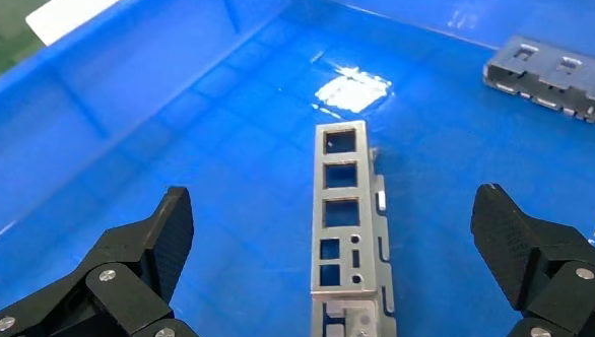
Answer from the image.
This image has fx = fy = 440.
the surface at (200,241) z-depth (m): 0.227
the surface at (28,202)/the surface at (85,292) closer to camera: surface at (85,292)
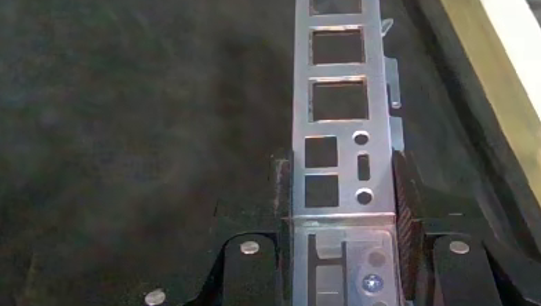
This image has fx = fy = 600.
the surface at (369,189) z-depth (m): 0.155
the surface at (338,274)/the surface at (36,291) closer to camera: surface at (338,274)
